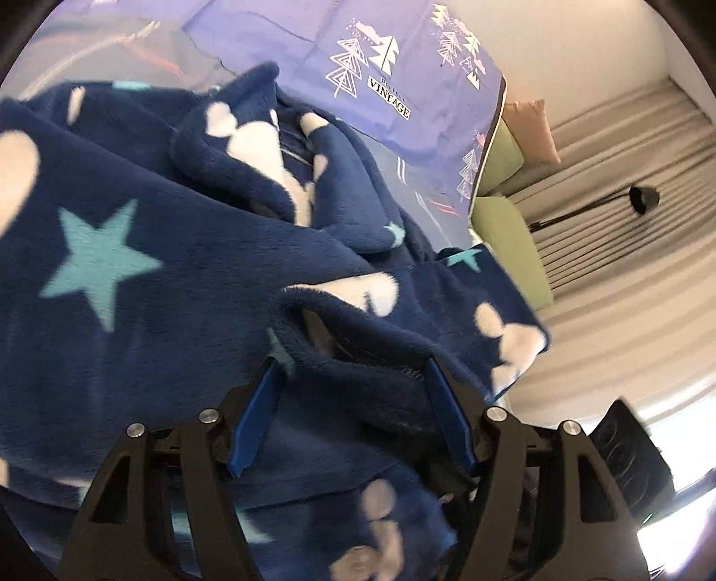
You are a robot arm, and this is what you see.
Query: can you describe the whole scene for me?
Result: a wide-angle view looks past a black two-jawed gripper at a dark blue fleecy cloth with a star pattern, lying rumpled on top of purple and grey printed bedding. behind it are green and pinkish cushions, a dark lamp-like fixture and long pale curtains. bright light comes in at the lower right.
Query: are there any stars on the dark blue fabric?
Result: yes, teal ones
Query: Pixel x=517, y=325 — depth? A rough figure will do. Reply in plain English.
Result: Roughly 220 millimetres from the viewpoint.
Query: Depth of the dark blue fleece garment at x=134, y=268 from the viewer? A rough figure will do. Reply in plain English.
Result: The camera is 83 millimetres from the dark blue fleece garment at x=134, y=268.
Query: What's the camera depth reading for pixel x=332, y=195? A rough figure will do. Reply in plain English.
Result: I'd estimate 177 millimetres.
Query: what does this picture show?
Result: a black gripper with blue pads reaches toward a bunched-up dark blue fleecy cloth with teal stars and cream shapes on it.
